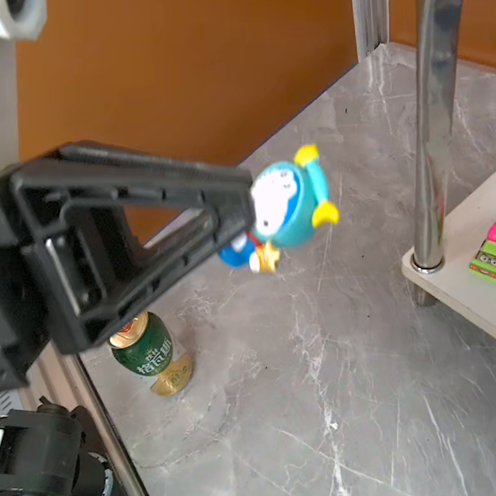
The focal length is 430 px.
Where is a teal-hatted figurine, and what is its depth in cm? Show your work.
Location: (291, 197)
Edge pixels: (222, 257), (325, 176)
Apparent span = sqrt((325 - 222)^2 + (257 - 176)^2) = 131 px
True span: about 4.6 cm
Distance = focal length * true span / apparent span = 430 * 4.6 / 131 = 15.1 cm
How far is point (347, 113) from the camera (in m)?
0.686
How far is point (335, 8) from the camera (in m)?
0.719
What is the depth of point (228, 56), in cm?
65.3
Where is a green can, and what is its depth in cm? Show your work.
Location: (151, 354)
Edge pixels: (135, 372), (175, 338)
Apparent span = sqrt((175 - 135)^2 + (372 - 338)^2) = 52 px
True span: about 5.5 cm
Distance = focal length * true span / apparent span = 430 * 5.5 / 52 = 45.5 cm
